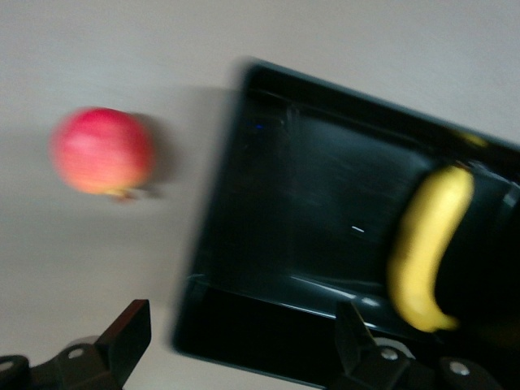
Input: Looking at this frame, how far are the fingertips from the fruit @ column 101, row 148?
Output: approx 0.179 metres
Input: Looking at this frame, how far are the fingertips from the banana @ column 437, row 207?
Output: approx 0.233 metres
